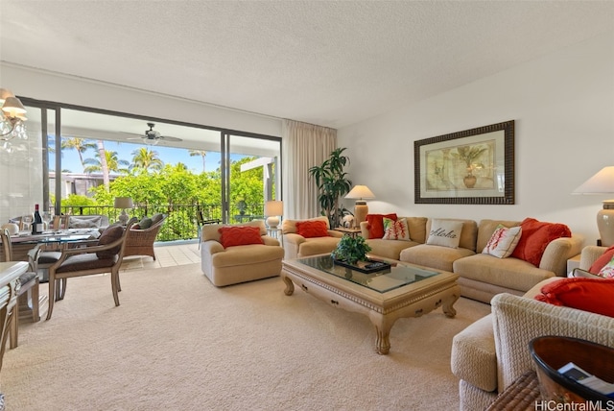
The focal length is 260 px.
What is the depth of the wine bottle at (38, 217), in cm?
269.5
